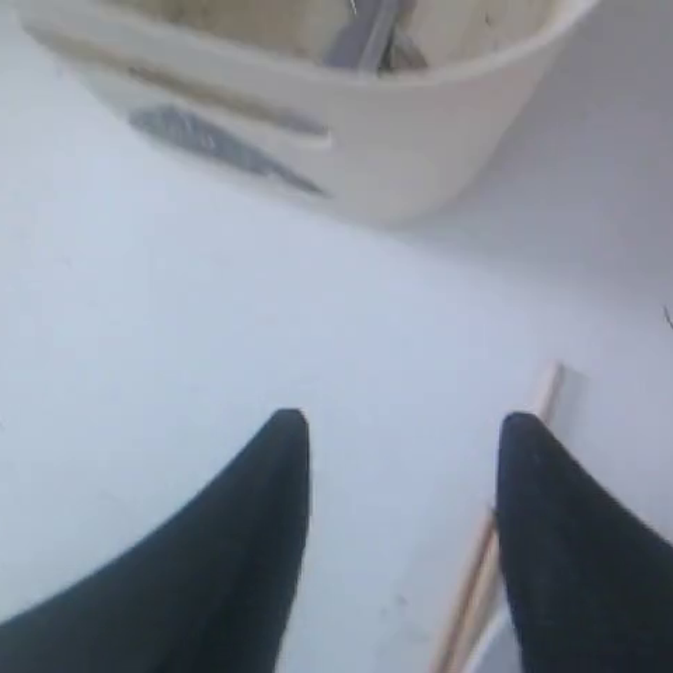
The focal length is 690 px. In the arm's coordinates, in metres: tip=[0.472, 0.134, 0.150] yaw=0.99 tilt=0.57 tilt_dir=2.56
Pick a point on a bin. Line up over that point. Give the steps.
Bin: pixel (386, 126)
Spot straight below the gripper: (398, 472)
Offset right in the image ≈ -0.006 m
Offset up in the image ≈ 0.079 m
Image right, in the arm's axes = (cos(yaw), sin(yaw)) = (cos(0.99), sin(0.99)) = (0.549, 0.836)
Image up, in the arm's axes = (-sin(yaw), cos(yaw)) = (-0.836, 0.549)
Move = offset right × image right + offset up × image up = -0.006 × (0.549, 0.836) + 0.079 × (-0.836, 0.549) = (-0.069, 0.038) m
Target = tip + move = (0.472, 0.134) + (-0.069, 0.038) = (0.403, 0.172) m
Distance to move = √((-0.069)² + 0.038²) = 0.079 m
Lined up before the move (within 0.02 m)? 0.079 ≥ 0.02, so no
